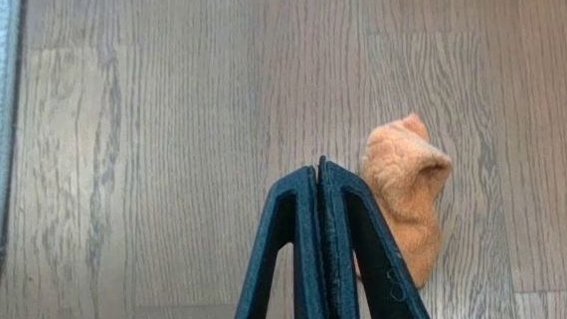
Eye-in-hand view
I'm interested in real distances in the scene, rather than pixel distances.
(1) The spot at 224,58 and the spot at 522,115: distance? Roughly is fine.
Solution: Roughly 33 cm
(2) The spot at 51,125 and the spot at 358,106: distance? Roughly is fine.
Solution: Roughly 33 cm
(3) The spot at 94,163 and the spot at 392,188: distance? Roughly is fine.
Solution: Roughly 31 cm
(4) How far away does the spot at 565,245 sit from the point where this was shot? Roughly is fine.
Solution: Roughly 65 cm
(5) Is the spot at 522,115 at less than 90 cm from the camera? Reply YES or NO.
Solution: YES
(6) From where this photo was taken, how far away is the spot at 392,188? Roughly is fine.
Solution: Roughly 61 cm
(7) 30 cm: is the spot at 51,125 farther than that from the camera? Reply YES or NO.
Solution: YES
